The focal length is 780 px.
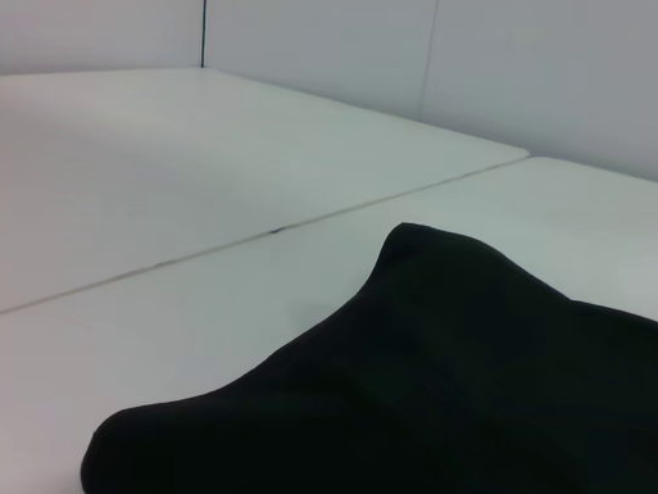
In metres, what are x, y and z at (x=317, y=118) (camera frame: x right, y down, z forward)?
(-0.014, -0.157, 0.954)

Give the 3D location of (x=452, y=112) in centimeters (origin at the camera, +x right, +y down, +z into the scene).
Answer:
(15.5, -17.0, 98.8)

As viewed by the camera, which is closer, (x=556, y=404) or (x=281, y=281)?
(x=556, y=404)

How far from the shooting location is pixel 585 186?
2.644ft

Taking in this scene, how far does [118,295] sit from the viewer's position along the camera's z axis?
0.446 meters

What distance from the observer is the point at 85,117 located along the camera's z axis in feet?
2.691

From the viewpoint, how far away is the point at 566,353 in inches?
16.12

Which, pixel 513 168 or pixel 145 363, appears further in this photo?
pixel 513 168

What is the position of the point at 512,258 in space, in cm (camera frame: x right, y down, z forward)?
(13.5, 0.9, 57.7)

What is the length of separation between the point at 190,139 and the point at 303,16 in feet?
1.174

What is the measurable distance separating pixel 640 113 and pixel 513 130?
0.477ft

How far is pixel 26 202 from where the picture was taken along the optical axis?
0.569 meters

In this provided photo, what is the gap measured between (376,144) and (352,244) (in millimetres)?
321

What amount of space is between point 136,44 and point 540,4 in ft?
1.783

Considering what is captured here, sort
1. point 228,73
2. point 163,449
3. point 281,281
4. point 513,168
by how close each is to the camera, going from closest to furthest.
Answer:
point 163,449 < point 281,281 < point 513,168 < point 228,73

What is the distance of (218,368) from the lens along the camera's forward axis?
382mm

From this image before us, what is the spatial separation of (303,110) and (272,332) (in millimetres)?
603

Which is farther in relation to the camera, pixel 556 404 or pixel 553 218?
pixel 553 218

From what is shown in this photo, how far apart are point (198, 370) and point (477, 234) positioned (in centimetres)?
30.9

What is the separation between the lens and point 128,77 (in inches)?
41.04

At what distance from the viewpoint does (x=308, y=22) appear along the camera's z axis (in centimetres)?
106.8

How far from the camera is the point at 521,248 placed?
604 millimetres

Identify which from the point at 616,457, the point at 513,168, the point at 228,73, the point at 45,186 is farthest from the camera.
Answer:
the point at 228,73
